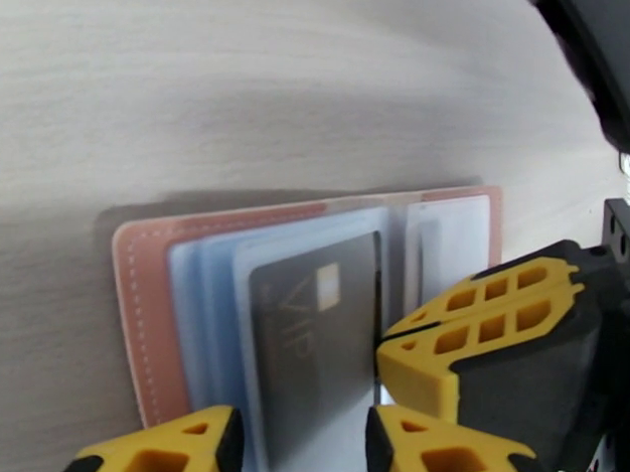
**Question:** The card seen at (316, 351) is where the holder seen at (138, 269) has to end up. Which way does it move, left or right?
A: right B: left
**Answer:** A

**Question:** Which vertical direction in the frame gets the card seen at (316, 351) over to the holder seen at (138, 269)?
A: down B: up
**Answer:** B

